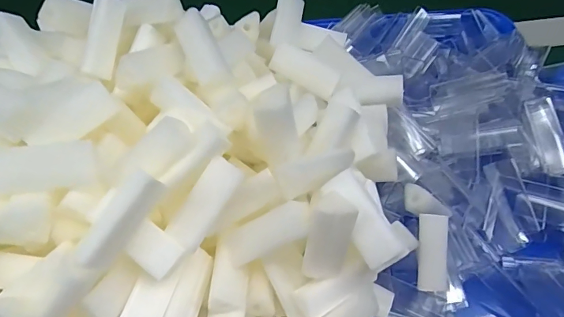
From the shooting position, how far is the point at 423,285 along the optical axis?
0.255 m

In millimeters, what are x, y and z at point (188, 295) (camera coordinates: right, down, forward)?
(-45, 66, 206)

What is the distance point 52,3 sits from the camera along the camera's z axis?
0.243 meters

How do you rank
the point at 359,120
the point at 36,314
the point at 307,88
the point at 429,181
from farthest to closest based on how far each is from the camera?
1. the point at 429,181
2. the point at 307,88
3. the point at 359,120
4. the point at 36,314

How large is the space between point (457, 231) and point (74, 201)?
25.2cm

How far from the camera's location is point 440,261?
0.257 meters

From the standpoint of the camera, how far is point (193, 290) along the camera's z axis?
0.687 ft

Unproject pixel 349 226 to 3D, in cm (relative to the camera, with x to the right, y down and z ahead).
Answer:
(3.0, 3.1, 19.2)

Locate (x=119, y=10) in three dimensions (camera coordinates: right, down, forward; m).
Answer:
(-0.092, -0.084, 0.242)

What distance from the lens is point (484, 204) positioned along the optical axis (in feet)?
1.016

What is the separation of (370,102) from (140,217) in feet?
0.527

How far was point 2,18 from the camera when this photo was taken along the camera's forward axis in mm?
251

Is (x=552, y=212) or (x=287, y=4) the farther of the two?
(x=552, y=212)

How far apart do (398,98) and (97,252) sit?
0.656 feet

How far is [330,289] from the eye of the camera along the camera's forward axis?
21.5 centimetres

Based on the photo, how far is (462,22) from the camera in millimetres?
433

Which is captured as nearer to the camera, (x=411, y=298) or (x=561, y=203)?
(x=411, y=298)

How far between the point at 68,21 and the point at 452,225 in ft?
0.939

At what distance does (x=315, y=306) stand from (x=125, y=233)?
9.8cm

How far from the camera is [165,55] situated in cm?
24.5

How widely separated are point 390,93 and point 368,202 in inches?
4.21

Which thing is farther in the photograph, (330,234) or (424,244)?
(424,244)

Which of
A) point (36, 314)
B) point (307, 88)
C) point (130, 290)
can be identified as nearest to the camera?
point (36, 314)
